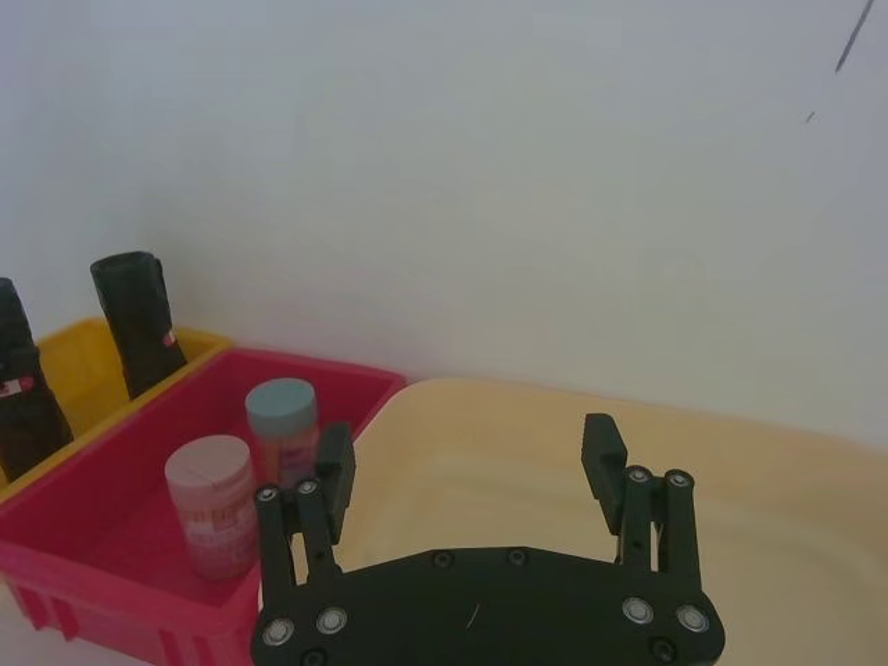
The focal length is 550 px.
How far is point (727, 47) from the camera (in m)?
0.298
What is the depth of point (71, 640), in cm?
31.4
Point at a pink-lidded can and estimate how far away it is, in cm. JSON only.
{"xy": [211, 479], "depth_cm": 31.9}
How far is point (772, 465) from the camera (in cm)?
37.2
